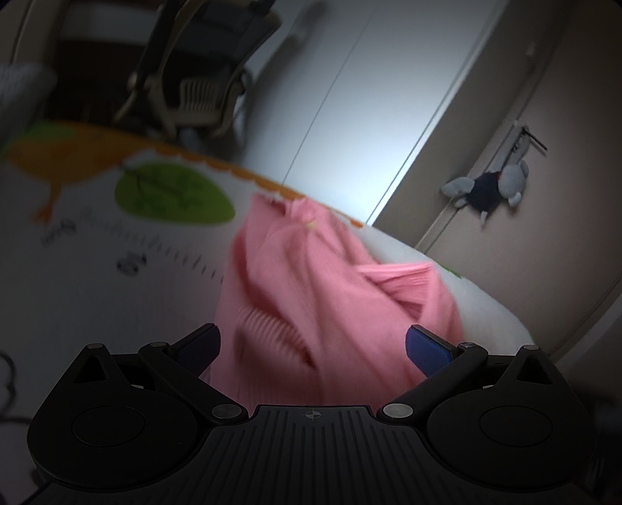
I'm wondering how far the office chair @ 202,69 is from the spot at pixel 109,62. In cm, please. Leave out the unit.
70
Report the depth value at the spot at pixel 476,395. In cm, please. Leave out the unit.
6
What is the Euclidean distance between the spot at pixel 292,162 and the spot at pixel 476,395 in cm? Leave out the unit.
105
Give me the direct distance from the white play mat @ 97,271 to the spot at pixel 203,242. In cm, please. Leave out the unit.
12
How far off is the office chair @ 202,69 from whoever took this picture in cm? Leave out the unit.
82
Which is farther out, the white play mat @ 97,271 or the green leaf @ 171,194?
green leaf
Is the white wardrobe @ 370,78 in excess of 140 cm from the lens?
No
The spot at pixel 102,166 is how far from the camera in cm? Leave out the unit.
30
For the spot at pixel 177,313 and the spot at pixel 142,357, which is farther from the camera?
spot at pixel 177,313
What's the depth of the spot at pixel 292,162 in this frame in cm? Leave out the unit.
103
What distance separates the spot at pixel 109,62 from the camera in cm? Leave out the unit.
93
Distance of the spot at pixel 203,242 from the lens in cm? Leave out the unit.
29
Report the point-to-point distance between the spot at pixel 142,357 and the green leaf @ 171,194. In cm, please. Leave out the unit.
29
